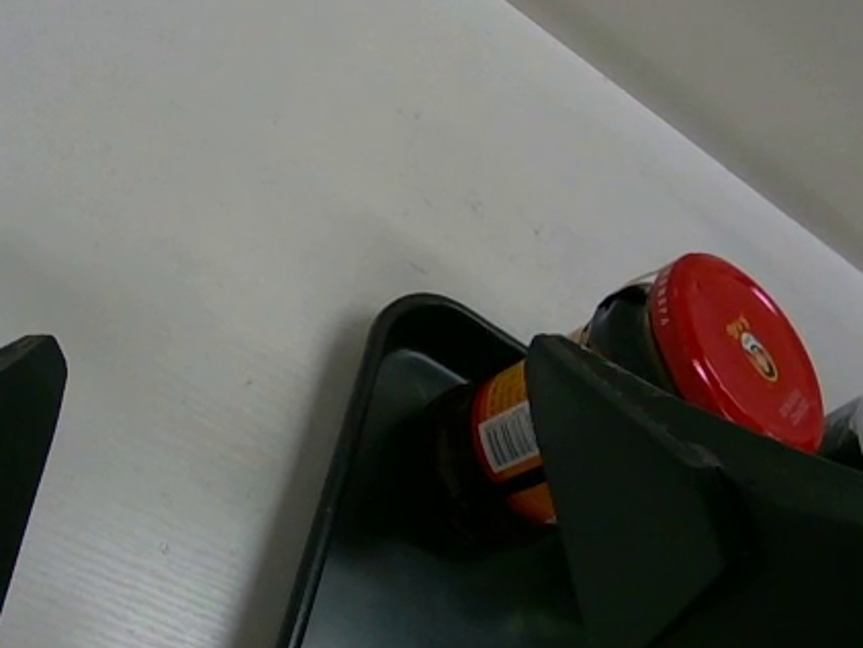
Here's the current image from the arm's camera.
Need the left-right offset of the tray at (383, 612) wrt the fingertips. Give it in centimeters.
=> Right by 2.9cm.
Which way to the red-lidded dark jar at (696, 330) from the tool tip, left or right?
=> Right.
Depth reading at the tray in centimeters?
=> ~28.1cm.
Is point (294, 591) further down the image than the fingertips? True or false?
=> True.
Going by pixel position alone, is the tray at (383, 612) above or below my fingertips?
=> Below.
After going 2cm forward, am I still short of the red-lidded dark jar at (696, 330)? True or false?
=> True.
